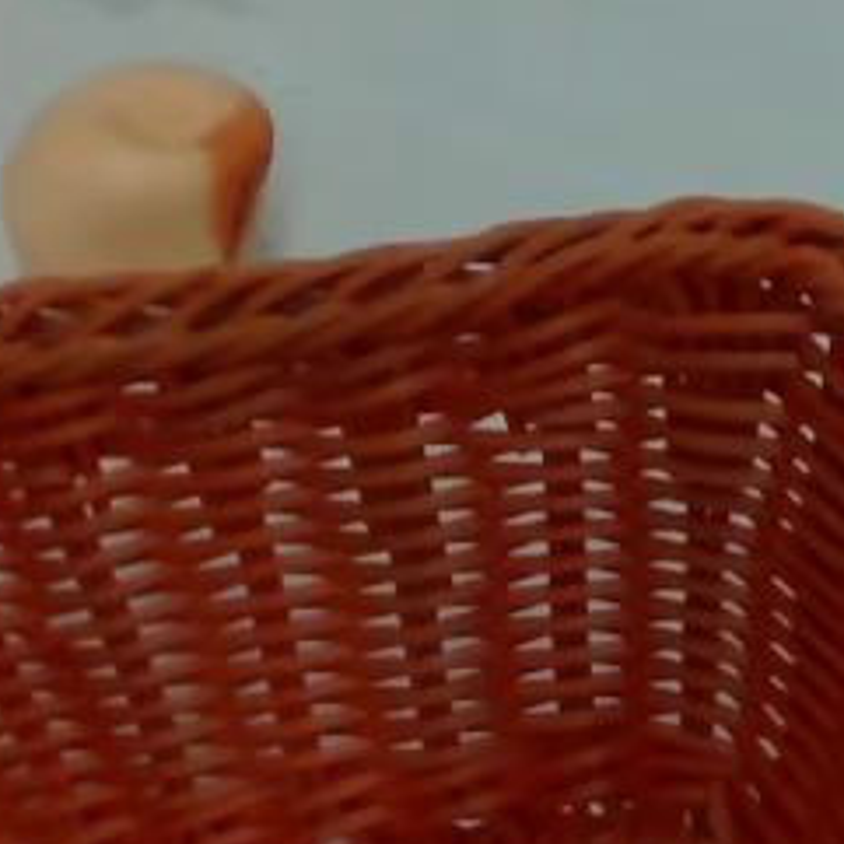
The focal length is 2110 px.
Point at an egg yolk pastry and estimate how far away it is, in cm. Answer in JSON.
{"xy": [134, 169], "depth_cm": 41.4}
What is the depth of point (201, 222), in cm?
42.3
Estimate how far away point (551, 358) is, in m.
0.299
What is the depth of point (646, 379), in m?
0.304
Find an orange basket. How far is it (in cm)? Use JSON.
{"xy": [379, 719], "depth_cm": 33.3}
